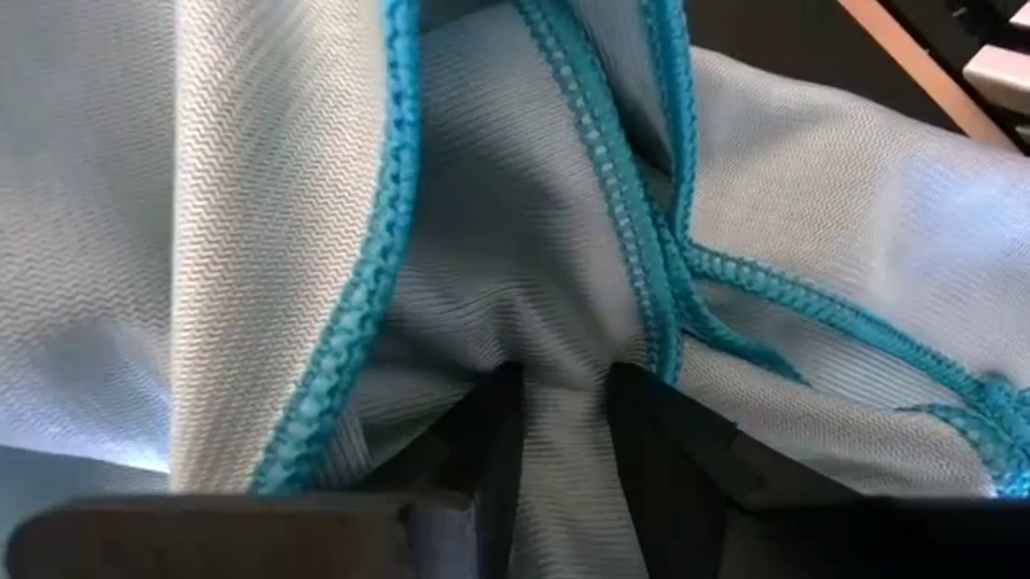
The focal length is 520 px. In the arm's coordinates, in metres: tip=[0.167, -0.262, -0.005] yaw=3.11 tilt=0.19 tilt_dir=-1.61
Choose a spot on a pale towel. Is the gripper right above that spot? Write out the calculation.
Pale towel: pixel (554, 378)
Where the gripper would land: (567, 385)
Offset right in the image ≈ -0.003 m
Offset up in the image ≈ 0.003 m
Image right, in the arm's axes = (cos(yaw), sin(yaw)) = (cos(3.11), sin(3.11)) = (-1.000, 0.032)
Image up, in the arm's axes = (-sin(yaw), cos(yaw)) = (-0.032, -1.000)
Move = offset right × image right + offset up × image up = -0.003 × (-1.000, 0.032) + 0.003 × (-0.032, -1.000) = (0.003, -0.003) m
New position = tip + move = (0.167, -0.262) + (0.003, -0.003) = (0.170, -0.265) m
Length of the move = √(0.003² + (-0.003)²) = 0.004 m
Lined up (within 0.02 m)? 0.004 < 0.02, so yes
